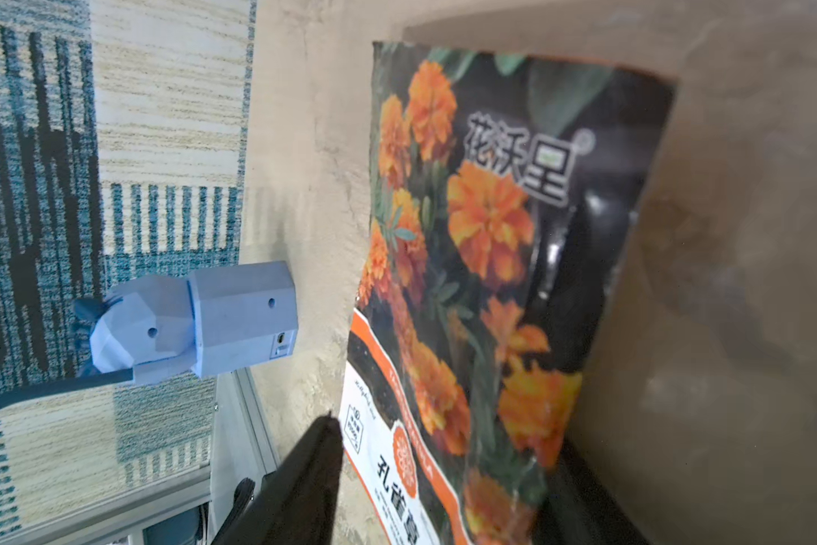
[request] For a student exercise: find the displacement, in the gripper frame, from the fingertips to the seed bag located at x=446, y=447. Reply in plain English.
[reply] 0.3 cm to the right, 0.3 cm down and 0.1 cm forward to get there.
